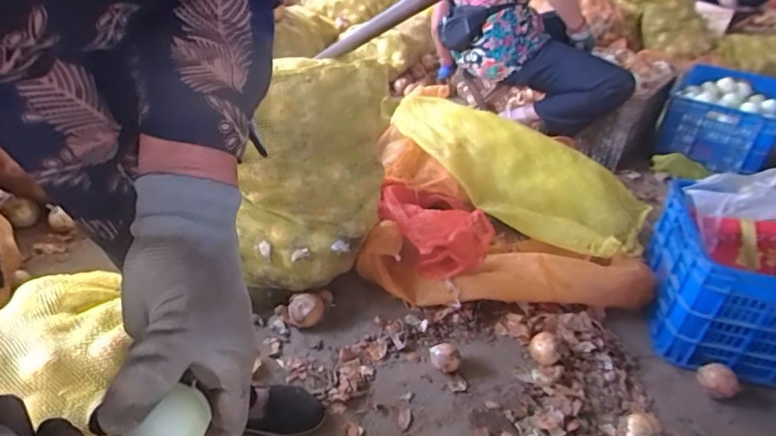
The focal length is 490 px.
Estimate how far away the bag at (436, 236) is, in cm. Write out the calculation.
Opposite edges: (379, 201), (495, 236)
True size ≈ 30.4 cm
Size in the image = √((495 - 379)² + (236 - 201)²) = 121 px
Depth = focal length × true size / size in the image = 490 × 30.4 / 121 = 123.1 cm
